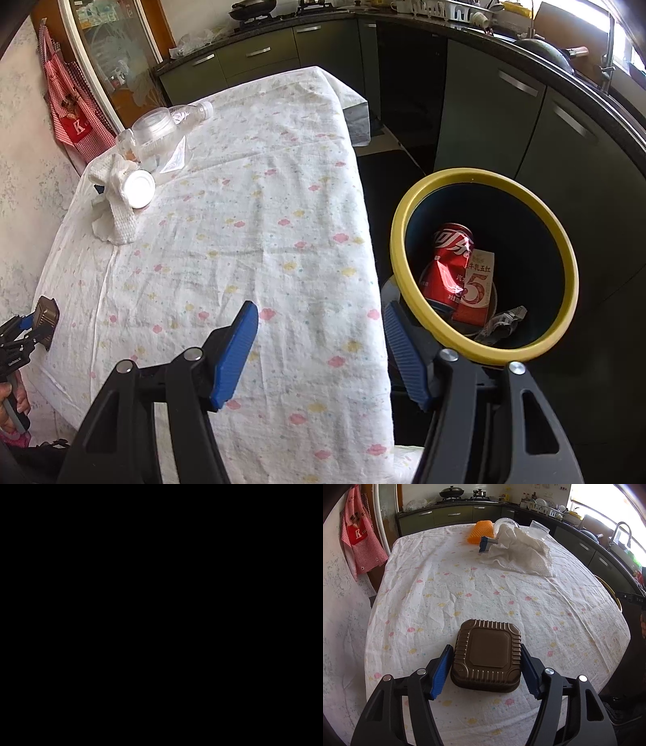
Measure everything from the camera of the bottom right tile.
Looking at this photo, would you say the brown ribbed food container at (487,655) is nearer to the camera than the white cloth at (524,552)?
yes
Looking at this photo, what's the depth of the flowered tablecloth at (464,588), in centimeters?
17.1cm
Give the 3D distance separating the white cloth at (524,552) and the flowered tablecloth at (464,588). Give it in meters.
0.139m
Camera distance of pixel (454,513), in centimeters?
97.0cm
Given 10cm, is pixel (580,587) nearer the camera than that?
no
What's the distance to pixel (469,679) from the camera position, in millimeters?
86mm
